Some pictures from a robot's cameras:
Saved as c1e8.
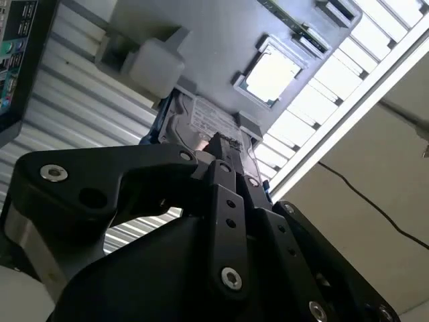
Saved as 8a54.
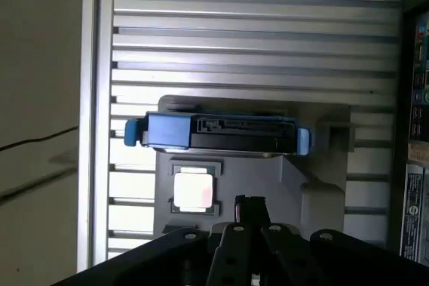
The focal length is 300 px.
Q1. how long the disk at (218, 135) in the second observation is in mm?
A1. 110 mm

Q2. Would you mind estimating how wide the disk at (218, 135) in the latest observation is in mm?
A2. 25 mm

